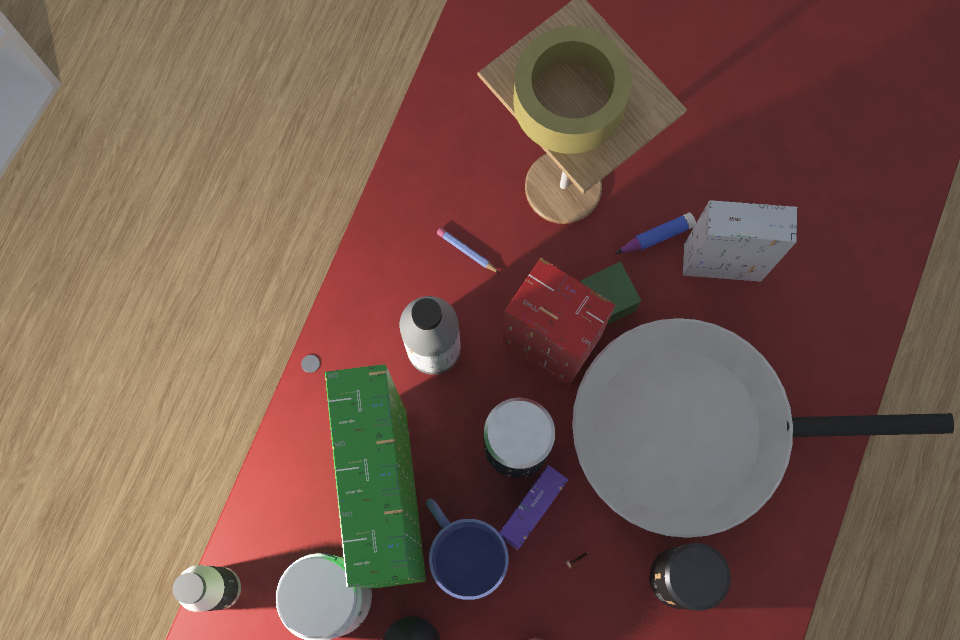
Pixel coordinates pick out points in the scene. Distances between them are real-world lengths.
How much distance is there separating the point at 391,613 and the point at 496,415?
256mm

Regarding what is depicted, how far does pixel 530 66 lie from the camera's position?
1.07 meters

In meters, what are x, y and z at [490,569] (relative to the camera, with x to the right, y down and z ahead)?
(0.011, 0.273, 1.290)

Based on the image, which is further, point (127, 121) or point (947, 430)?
point (127, 121)

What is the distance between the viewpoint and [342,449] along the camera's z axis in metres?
1.04

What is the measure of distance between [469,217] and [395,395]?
0.31 meters

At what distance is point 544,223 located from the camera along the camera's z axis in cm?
138.2

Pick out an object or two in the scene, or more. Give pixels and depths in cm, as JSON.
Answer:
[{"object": "marker", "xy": [660, 233], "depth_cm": 136.0}, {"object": "cube", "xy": [615, 290], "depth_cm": 131.2}]

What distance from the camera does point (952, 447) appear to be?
201.8 cm

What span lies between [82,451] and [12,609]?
28.1 cm

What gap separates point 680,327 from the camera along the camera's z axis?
1.32m

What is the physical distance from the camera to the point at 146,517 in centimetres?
199.7

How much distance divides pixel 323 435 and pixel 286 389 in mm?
68

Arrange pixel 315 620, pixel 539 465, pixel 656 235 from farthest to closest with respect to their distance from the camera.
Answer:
pixel 656 235 → pixel 539 465 → pixel 315 620

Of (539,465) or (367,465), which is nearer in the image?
(367,465)

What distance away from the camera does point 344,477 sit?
40.59 inches

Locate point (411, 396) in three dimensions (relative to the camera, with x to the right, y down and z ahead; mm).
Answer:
(-78, 87, 1337)

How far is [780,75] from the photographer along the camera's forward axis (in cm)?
142.3
